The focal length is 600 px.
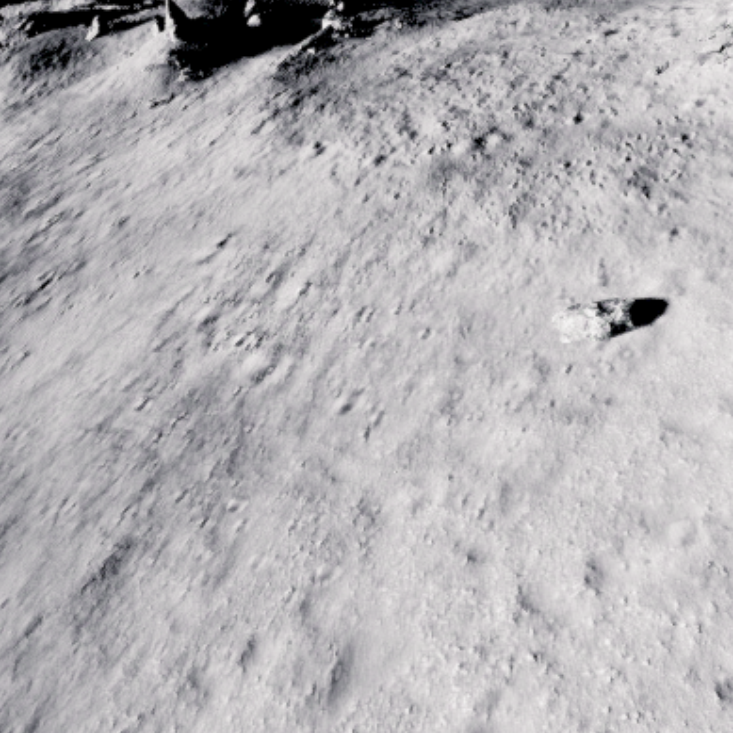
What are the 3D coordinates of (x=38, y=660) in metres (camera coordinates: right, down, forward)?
(-6.32, 5.76, 12.00)

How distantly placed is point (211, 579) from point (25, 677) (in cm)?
381

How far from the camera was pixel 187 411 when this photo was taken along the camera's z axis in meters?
17.5

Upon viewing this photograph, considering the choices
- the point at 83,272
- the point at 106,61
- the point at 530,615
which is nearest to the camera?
the point at 530,615

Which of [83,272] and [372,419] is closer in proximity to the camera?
[372,419]

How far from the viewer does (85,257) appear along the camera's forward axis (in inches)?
1140

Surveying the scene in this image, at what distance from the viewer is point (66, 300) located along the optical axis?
25919mm

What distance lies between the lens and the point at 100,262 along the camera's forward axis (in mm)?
27938

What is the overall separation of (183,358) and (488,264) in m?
9.99

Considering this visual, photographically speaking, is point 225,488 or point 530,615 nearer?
point 530,615

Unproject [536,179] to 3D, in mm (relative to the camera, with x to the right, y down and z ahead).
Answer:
(5711, -6142, 20126)

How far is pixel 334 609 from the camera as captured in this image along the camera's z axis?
10.2 m

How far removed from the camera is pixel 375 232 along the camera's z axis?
21.8 meters

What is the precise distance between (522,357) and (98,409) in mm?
12917

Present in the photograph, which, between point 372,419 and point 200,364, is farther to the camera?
point 200,364

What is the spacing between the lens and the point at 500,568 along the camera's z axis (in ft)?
30.5

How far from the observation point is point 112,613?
40.7 feet

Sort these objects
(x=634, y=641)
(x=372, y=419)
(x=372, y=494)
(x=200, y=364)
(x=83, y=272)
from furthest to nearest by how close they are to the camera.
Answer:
(x=83, y=272), (x=200, y=364), (x=372, y=419), (x=372, y=494), (x=634, y=641)

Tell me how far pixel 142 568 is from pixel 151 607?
4.18 feet

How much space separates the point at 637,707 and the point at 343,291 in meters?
14.9

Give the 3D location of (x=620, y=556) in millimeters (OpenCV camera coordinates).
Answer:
(3815, 2851, 8483)

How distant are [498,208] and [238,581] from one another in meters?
14.0

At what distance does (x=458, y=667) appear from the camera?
27.0 feet
